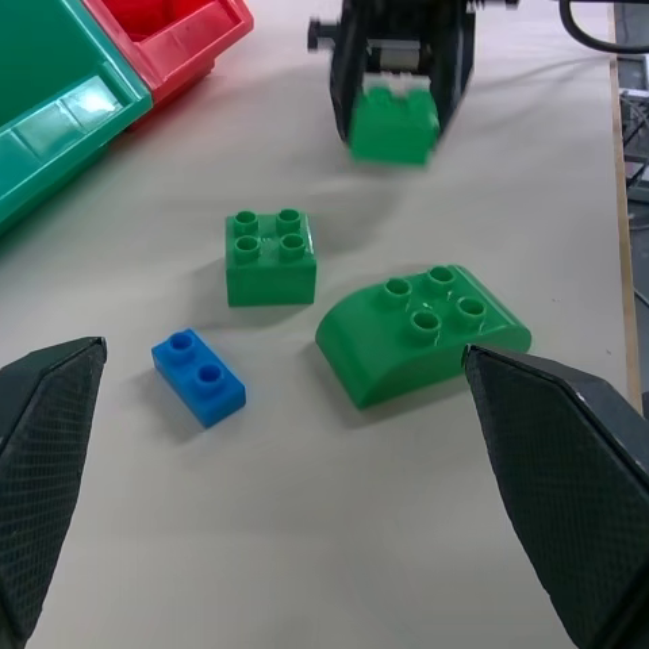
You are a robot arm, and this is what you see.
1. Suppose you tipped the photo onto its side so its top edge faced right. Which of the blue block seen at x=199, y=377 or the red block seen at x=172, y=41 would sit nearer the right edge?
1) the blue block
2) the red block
2
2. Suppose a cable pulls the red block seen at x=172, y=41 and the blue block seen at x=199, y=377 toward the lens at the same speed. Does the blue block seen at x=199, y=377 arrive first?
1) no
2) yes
2
